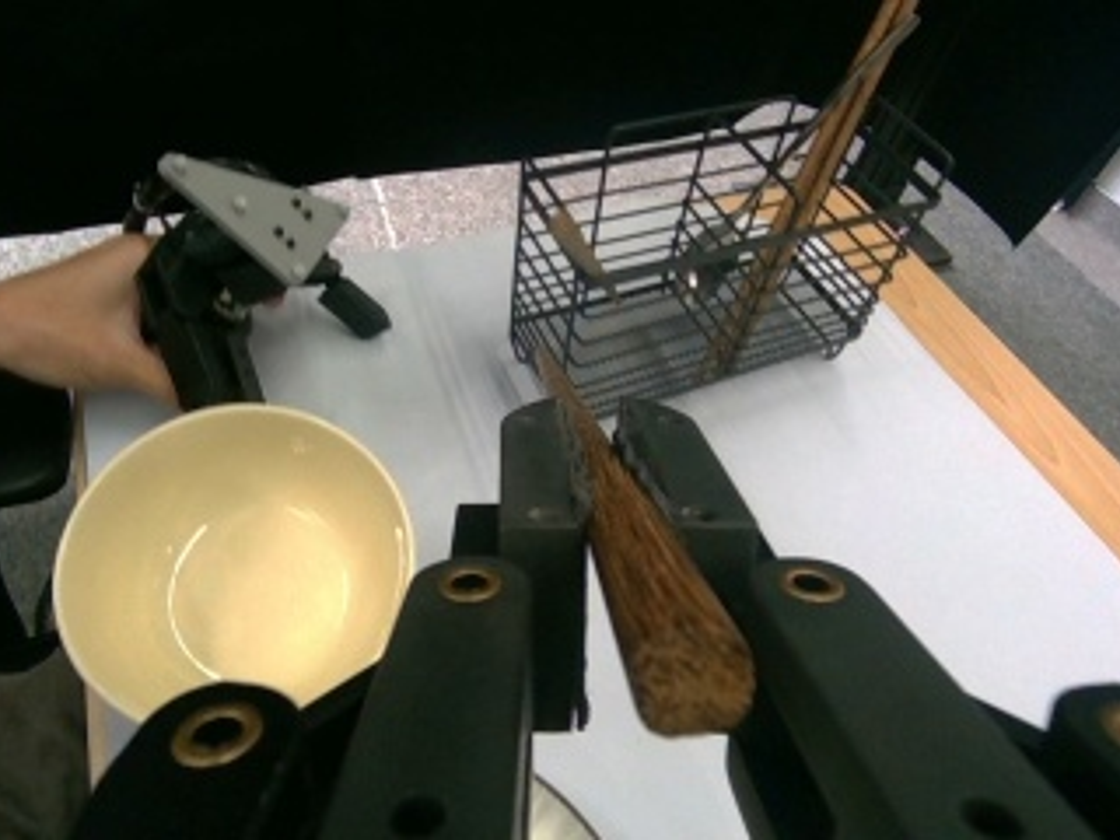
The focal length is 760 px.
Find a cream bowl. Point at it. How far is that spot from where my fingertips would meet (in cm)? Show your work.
Where the fingertips would meet: pixel (582, 476), depth ≈ 11.2 cm
Cream bowl: pixel (239, 547), depth ≈ 32.0 cm
Forward = object depth - fingertip depth = 32.0 - 11.2 = 20.8 cm
Right of the fingertips ≈ -12.8 cm
Down from the fingertips ≈ 4.6 cm
Straight-line distance = sqrt(forward^2 + right^2 + down^2) = sqrt(20.8^2 + (-12.8)^2 + 4.6^2) = 24.9 cm
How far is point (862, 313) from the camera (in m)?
0.45
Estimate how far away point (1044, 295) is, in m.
1.54
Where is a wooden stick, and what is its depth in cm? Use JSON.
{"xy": [680, 645], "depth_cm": 6.5}
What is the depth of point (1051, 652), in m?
0.37
